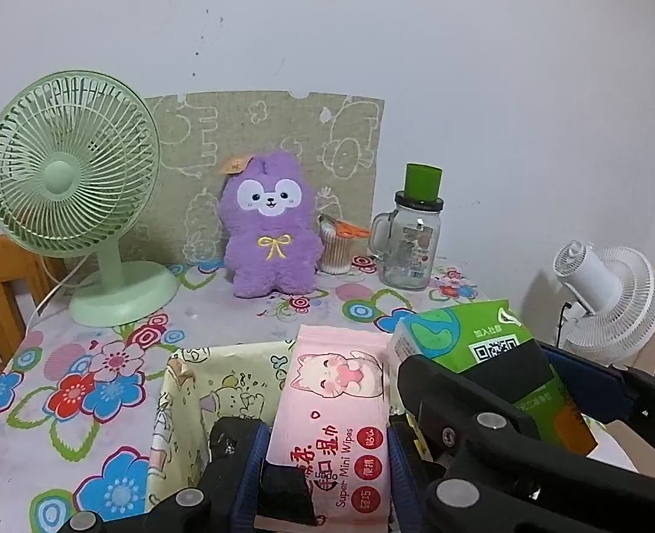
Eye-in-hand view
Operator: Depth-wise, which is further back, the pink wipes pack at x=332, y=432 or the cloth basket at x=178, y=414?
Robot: The cloth basket
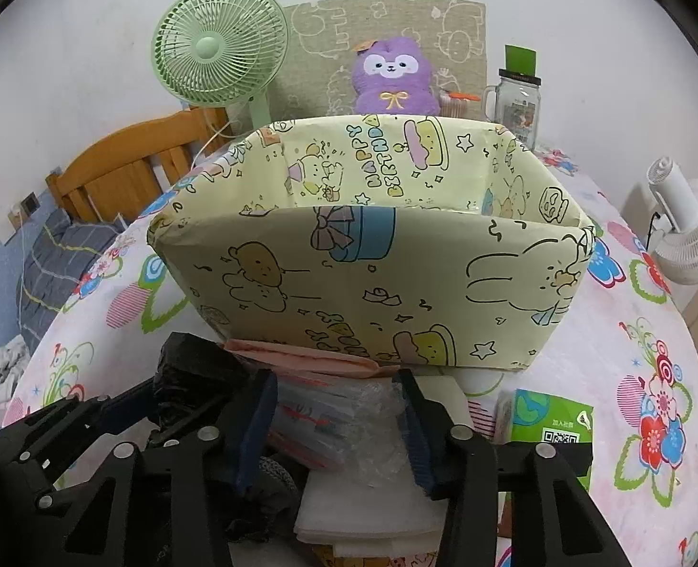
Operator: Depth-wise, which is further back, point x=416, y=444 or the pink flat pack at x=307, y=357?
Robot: The pink flat pack at x=307, y=357
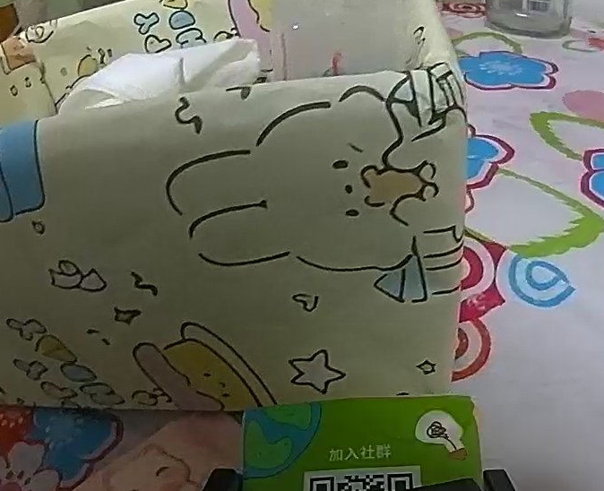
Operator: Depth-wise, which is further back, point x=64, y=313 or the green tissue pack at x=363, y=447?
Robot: Point x=64, y=313
